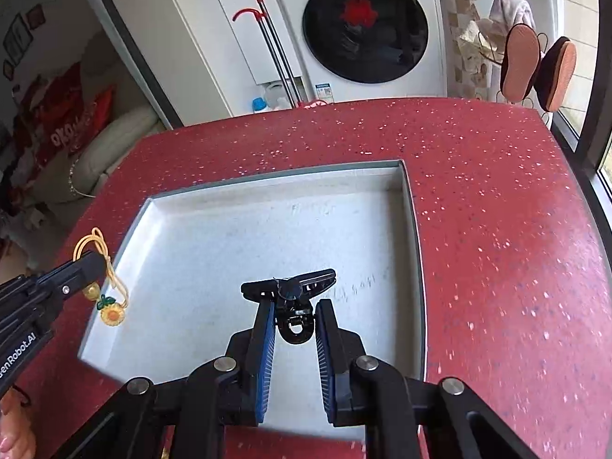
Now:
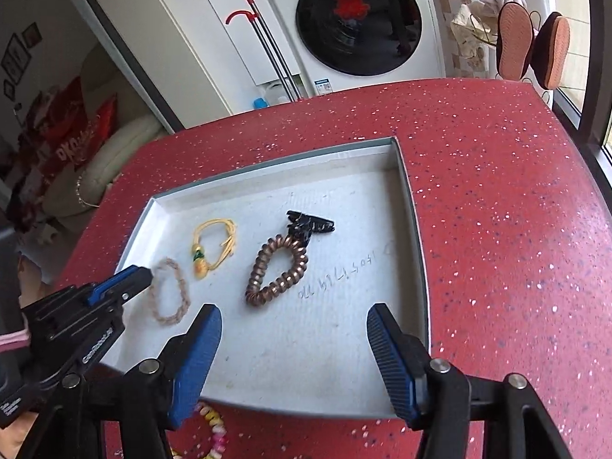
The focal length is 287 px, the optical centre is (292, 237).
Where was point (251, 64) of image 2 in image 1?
[253, 63]
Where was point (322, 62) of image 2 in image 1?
[324, 66]
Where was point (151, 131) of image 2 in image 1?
[148, 123]
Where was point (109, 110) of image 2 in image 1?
[107, 99]
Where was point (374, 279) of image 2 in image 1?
[373, 303]
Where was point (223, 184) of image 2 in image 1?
[226, 190]
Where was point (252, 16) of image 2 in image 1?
[259, 15]
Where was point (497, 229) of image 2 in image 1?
[497, 255]
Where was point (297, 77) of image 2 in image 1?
[298, 79]
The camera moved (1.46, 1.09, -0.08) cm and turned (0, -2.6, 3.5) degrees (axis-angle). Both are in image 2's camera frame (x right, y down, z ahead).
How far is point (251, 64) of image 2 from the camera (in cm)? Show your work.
In image 1: (253, 63)
Lens distortion: too large to triangulate
Estimated depth ≈ 115.0 cm
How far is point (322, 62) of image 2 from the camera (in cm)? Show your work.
In image 1: (324, 66)
Lens distortion: too large to triangulate
Estimated depth ≈ 106.0 cm
